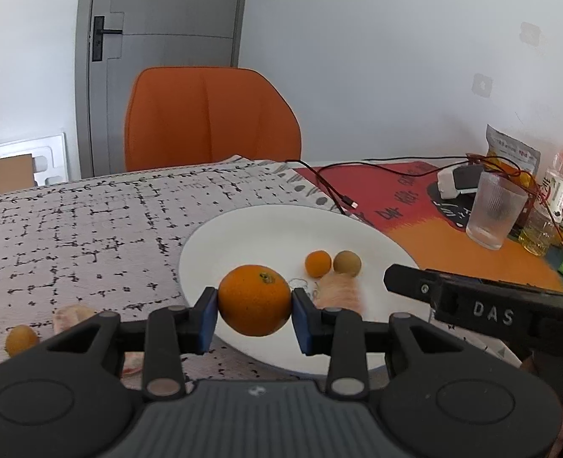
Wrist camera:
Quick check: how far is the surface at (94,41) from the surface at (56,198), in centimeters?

Estimated: 129.3 cm.

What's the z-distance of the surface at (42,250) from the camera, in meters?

0.250 m or so.

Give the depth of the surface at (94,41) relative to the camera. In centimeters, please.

111.1 cm or so.

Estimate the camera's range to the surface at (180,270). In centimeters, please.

Maybe 21.6 cm.

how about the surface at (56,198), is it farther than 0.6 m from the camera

no

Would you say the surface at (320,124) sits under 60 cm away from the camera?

no

